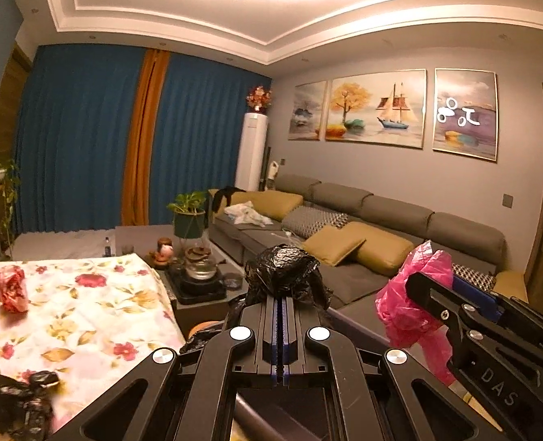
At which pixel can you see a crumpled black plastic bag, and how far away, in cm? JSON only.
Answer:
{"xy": [283, 269], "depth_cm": 11.0}

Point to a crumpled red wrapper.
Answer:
(11, 289)

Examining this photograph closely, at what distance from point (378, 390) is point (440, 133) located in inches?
87.40

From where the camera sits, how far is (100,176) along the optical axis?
8.125 ft

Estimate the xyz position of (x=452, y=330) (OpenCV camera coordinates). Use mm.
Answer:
(84, 51, 84)

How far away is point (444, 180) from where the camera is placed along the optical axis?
1.63m

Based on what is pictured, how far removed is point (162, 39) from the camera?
2.16 metres

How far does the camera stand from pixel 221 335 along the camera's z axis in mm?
77

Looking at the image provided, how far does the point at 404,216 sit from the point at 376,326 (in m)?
1.13

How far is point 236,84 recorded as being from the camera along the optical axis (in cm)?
320.7

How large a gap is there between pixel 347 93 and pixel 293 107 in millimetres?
925

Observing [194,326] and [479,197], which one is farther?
[479,197]

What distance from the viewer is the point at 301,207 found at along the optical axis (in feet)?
8.29

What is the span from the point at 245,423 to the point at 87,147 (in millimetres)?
3233

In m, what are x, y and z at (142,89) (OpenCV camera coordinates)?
(-1.638, -1.663, 2.501)

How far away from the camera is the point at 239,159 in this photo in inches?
133.90

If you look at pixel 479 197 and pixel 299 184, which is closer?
pixel 479 197

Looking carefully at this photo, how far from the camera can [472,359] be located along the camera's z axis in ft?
0.21

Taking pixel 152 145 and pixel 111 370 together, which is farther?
pixel 152 145

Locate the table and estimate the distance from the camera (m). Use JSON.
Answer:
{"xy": [92, 311], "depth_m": 0.319}
